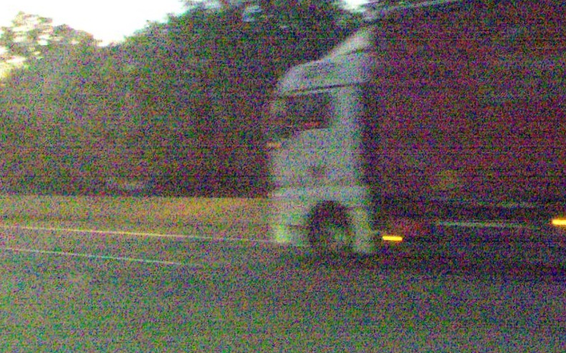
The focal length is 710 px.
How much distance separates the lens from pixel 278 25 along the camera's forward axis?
56.2 metres

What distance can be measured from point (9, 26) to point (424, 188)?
6017 centimetres

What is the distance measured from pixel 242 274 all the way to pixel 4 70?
58353 mm

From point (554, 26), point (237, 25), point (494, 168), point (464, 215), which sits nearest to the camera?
point (554, 26)

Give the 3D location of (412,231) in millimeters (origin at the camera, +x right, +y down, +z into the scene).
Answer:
(1998, 827, 10838)

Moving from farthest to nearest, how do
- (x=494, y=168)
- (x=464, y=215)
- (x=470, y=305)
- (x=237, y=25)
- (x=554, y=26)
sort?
(x=237, y=25)
(x=464, y=215)
(x=494, y=168)
(x=554, y=26)
(x=470, y=305)

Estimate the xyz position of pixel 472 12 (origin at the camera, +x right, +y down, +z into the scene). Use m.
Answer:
(2.72, -2.30, 9.95)

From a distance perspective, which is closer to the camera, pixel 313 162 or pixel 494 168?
pixel 494 168

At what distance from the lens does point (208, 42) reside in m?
55.7

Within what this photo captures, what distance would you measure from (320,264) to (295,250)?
7.70 ft

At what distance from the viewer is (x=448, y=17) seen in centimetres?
1026

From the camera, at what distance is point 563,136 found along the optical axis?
9.00 m

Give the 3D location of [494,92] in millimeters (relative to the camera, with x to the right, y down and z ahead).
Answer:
(2987, -1156, 9709)

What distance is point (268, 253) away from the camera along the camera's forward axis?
13680mm

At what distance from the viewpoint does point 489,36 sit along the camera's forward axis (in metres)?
9.76

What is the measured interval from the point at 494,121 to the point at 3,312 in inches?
255

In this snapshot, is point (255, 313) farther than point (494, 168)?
No

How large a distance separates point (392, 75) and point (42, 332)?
6.22 metres

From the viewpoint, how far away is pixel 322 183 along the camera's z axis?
12208 mm

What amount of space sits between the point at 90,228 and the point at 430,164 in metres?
13.2

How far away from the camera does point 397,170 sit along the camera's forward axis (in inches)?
435

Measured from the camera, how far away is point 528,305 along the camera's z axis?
303 inches
